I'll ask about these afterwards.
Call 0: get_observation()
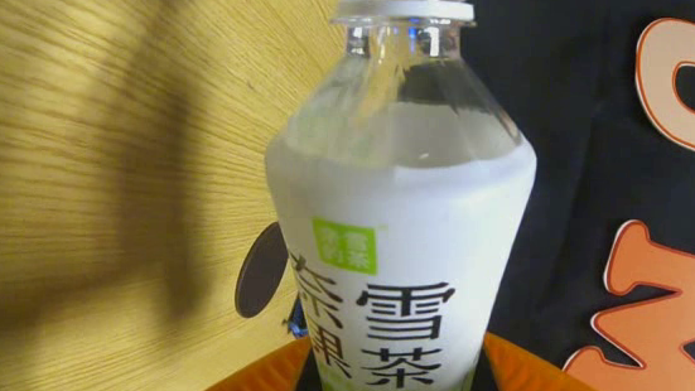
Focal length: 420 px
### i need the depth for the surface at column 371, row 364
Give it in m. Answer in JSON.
{"value_m": 0.10}

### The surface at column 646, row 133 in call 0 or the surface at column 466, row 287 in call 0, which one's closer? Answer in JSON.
{"value": "surface at column 466, row 287 in call 0"}

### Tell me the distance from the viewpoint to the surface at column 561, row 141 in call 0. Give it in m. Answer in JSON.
{"value_m": 0.50}

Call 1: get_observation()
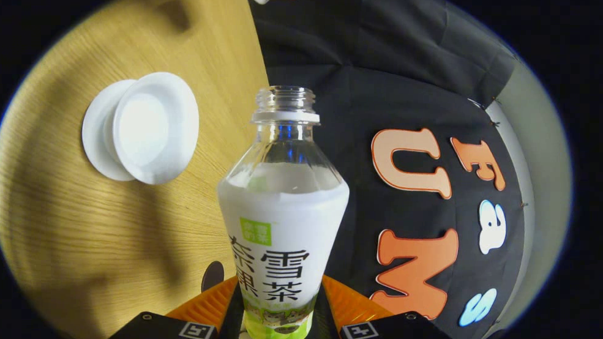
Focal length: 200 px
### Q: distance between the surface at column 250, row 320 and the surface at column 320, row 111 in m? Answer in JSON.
{"value_m": 0.67}

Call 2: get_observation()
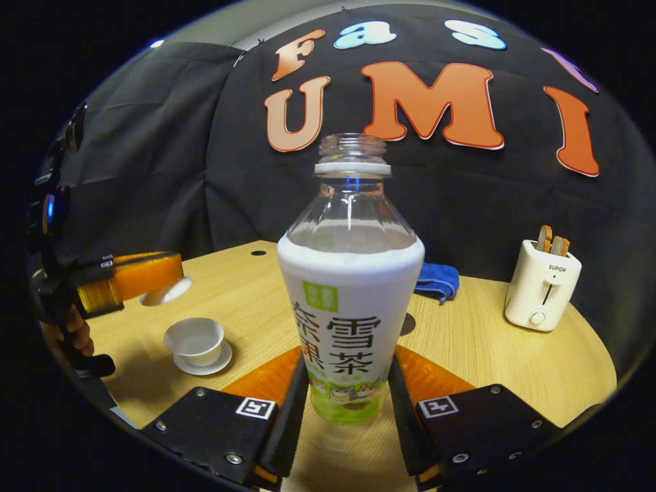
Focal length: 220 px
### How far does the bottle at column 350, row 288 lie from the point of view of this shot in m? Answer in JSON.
{"value_m": 0.07}

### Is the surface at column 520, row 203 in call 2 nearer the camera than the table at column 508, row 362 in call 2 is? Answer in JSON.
{"value": false}

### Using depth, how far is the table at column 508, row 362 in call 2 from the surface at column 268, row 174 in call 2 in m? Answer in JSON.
{"value_m": 0.84}

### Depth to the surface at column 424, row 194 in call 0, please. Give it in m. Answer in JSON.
{"value_m": 0.07}

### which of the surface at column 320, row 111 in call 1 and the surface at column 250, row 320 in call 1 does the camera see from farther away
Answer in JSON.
{"value": "surface at column 320, row 111 in call 1"}

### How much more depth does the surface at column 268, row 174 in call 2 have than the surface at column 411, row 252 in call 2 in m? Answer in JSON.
{"value_m": 0.63}

